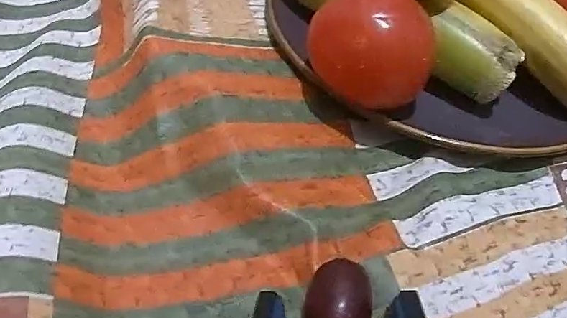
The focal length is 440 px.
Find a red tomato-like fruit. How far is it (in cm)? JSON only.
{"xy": [369, 39], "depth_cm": 13.7}
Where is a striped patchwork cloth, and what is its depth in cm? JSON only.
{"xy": [46, 169], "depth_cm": 13.7}
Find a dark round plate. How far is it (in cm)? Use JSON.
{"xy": [525, 123], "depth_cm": 17.8}
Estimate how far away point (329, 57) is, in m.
0.143
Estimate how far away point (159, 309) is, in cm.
12.4
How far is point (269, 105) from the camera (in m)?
0.163
